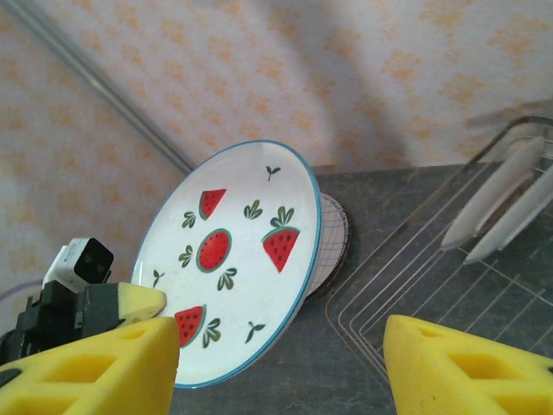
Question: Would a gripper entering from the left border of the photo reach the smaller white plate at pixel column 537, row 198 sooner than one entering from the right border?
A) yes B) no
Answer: B) no

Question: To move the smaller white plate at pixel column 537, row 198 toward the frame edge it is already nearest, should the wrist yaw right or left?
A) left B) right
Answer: A) left

